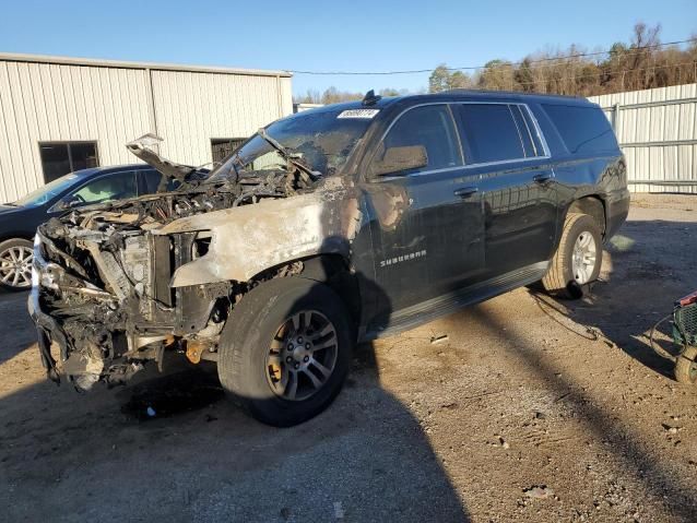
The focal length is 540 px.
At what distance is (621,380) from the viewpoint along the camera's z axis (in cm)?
388

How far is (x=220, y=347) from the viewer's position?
3221 millimetres

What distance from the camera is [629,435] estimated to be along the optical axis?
3.17m

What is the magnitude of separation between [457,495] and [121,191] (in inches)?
271

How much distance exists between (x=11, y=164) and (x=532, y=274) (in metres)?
12.4

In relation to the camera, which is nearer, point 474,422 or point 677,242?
point 474,422

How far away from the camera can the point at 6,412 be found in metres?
3.81

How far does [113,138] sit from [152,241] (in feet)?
40.8

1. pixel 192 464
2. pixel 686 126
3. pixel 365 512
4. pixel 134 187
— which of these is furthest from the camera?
pixel 686 126

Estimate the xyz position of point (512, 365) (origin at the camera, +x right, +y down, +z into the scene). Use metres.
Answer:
(1.29, 0.82, 4.25)

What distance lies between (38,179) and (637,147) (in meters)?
16.5

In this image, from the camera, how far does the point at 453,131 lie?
4335 millimetres

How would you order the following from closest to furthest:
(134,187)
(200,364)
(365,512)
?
(365,512), (200,364), (134,187)

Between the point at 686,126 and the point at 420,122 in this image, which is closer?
the point at 420,122

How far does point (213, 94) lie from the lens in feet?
51.7

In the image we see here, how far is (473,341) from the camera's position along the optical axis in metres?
4.81

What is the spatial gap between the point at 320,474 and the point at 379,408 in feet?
2.63

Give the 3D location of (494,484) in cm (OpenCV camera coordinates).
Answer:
(75, 114, 277)

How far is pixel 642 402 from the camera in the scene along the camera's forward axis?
3548 millimetres

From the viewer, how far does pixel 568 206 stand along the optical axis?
540 centimetres

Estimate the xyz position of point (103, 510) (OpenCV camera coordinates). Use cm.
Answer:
(-123, 124, 270)

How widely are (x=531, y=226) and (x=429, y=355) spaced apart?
5.10 ft

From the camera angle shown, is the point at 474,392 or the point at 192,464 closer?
the point at 192,464
